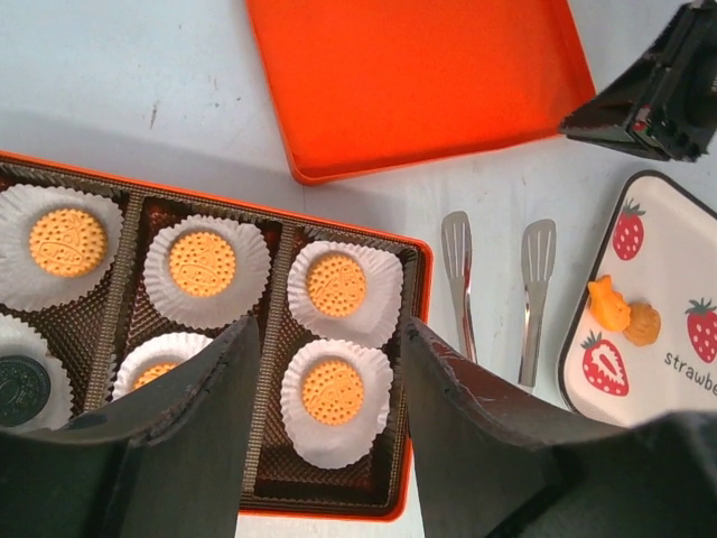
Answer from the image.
Measured from the camera, the surface at <360, 39> is 428mm away.
Out of the surface at <174, 383> and the surface at <592, 311>, closest to the camera is the surface at <174, 383>.
In this image, the depth of the surface at <323, 342> is roughly 364mm.
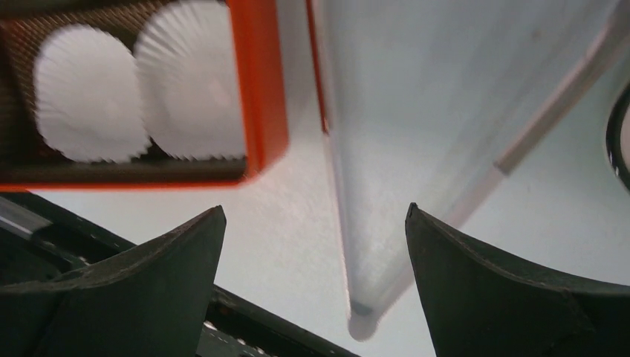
Measured from the camera, the surface at <539, 199> is 192mm away.
In this image, the depth of the surface at <557, 188> is roughly 188mm.
